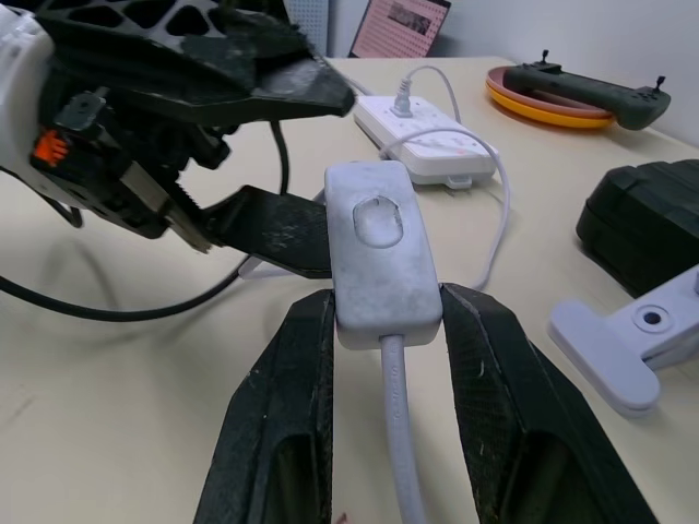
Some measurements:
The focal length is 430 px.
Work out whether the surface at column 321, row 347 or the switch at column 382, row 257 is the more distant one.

the switch at column 382, row 257

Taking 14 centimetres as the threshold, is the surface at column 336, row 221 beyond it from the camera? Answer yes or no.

no

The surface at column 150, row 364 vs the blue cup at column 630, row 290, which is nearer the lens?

I can't spot any blue cup.

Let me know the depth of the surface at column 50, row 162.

roughly 12.1 centimetres

